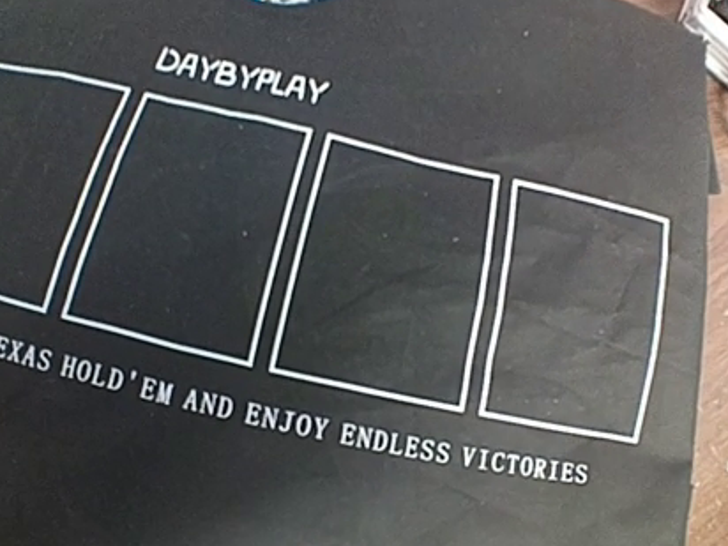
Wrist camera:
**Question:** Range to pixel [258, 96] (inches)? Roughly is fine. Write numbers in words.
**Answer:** nine inches

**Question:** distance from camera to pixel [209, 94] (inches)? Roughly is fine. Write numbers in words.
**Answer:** nine inches

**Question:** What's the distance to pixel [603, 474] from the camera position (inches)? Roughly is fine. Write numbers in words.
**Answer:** eight inches

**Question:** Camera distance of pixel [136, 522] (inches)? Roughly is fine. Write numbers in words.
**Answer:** seven inches

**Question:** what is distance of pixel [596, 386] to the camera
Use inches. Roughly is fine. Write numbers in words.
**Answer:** nine inches

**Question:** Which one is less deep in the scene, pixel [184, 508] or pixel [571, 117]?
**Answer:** pixel [184, 508]

